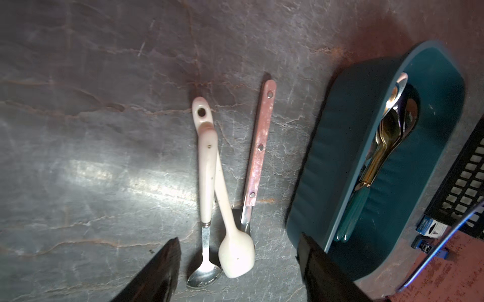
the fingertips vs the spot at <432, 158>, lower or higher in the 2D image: lower
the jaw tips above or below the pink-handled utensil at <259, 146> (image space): below
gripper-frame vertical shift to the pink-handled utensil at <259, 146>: 19 millimeters up
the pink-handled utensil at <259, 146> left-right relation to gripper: right
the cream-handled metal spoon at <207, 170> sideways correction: 27 millimeters to the left
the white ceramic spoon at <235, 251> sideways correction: 4 millimeters to the left
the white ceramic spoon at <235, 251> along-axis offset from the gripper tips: 44 millimeters
